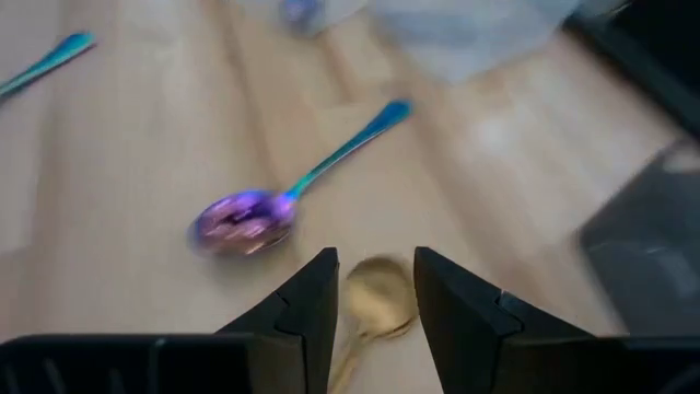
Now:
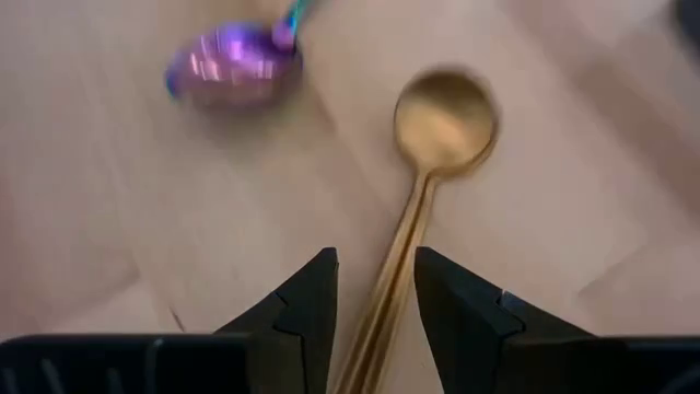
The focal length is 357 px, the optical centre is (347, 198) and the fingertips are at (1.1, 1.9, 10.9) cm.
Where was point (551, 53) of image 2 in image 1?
[482, 253]
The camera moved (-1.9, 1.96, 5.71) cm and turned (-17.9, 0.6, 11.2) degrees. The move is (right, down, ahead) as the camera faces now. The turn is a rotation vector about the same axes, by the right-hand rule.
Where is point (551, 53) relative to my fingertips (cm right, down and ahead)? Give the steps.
In image 1: (482, 253)
Lens distortion: small
Without the rotation = (482, 253) rotated by (17.9, -0.6, -11.2) degrees = (477, 114)
Parallax in x = 477 - 551 = -74 px
Pixels from centre = 477 - 347 = 130 px
Depth = (focal length * move right - pixels from centre * move ahead) / parallax = (357 * (-1.9) - 130 * 5.71) / (-74) = (-678.3 - 742.3) / (-74) = -1420.6 / (-74) = 19.2 cm
Right of the camera ≈ 11.1 cm
Down from the camera ≈ -7.9 cm
From the fingertips = (right, down, depth) - fingertips = (11.1, -7.9, 19.2) - (1.1, 1.9, 10.9) = (10.0, -9.8, 8.3) cm
Between the fingers? no
